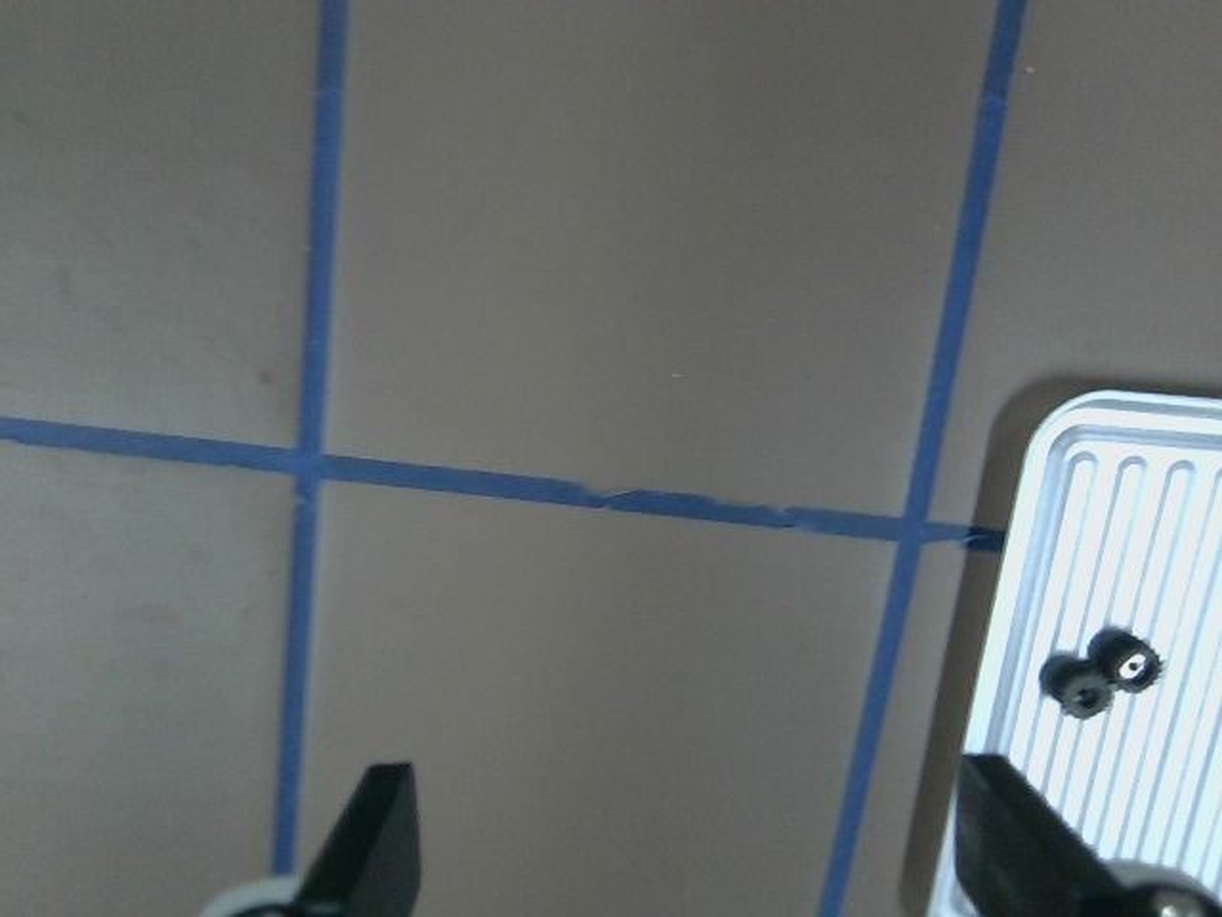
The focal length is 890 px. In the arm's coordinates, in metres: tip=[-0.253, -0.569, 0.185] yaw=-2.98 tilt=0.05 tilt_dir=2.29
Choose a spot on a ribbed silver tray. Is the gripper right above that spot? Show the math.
Ribbed silver tray: at (1114, 543)
Going straight down, the gripper lands at: (632, 527)
Gap right in the picture ≈ 0.197 m
Gap up in the picture ≈ -0.013 m
Picture right, in the arm's axes = (cos(yaw), sin(yaw)) = (cos(-2.98), sin(-2.98)) = (-0.987, -0.161)
Picture up, in the arm's axes = (-sin(yaw), cos(yaw)) = (0.161, -0.987)
Move = gap right * picture right + gap up * picture up = 0.197 * (-0.987, -0.161) + (-0.013) * (0.161, -0.987) = (-0.197, -0.019) m
New position = tip + move = (-0.253, -0.569) + (-0.197, -0.019) = (-0.450, -0.588) m
Length of the move = sqrt((-0.197)^2 + (-0.019)^2) = 0.198 m
Lined up (within 0.02 m)? 0.198 >= 0.02, so no
